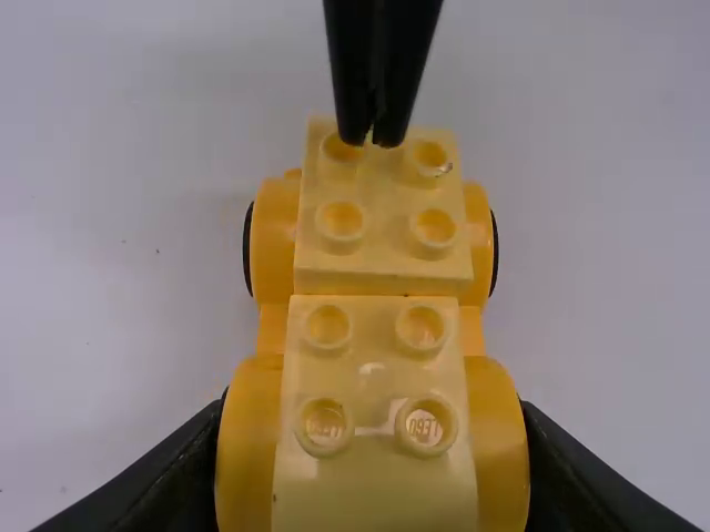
Operator: Which of the outer block at 383,212 and the surface at 112,482 is at the greater distance from the camera?
(A) the outer block at 383,212
(B) the surface at 112,482
Robot: A
Operator: Range to the inner block at 376,371?
(A) 7.5 centimeters
(B) 3.7 centimeters
(C) 1.8 centimeters
(D) 0.9 centimeters
Robot: A
Operator: is the surface at 21,306 more distant from the lens than the surface at 201,175
(A) No
(B) Yes
Robot: A
Operator: What's the range from the camera to the surface at 92,165?
(A) 23.4 centimeters
(B) 14.6 centimeters
(C) 9.1 centimeters
Robot: B
Operator: Along the viewing direction, how far away is the surface at 382,194?
(A) 13.1 centimeters
(B) 8.6 centimeters
Robot: B
